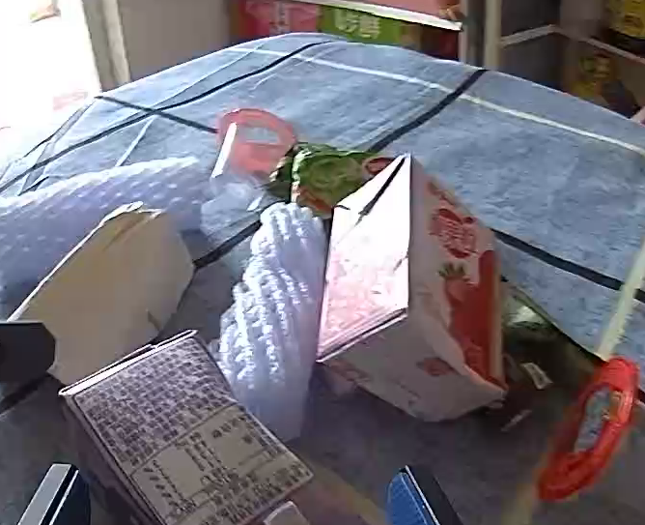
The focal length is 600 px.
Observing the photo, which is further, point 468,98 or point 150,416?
point 468,98

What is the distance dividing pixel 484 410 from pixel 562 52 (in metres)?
1.289

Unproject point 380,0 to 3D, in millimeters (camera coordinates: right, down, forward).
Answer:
(129, -520, 1102)

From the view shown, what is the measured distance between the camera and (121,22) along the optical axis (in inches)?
50.36

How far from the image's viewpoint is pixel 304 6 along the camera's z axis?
131.3 cm

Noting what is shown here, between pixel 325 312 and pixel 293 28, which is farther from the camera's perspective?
pixel 293 28

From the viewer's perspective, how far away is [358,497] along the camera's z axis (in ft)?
0.552

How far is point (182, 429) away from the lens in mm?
116

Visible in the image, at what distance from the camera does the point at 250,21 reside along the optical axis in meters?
1.442

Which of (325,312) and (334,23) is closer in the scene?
(325,312)

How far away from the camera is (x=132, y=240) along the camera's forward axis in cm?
21.4

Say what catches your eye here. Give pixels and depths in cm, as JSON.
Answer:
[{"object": "purple carton", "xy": [211, 481], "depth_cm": 11.0}]

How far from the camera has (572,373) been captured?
18.9cm

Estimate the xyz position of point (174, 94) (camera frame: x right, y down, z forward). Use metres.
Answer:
(-0.113, -0.135, 0.448)

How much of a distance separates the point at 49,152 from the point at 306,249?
233 millimetres

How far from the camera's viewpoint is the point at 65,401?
0.118 meters

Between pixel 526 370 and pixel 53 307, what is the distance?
0.530 ft

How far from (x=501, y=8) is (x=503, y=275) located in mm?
907
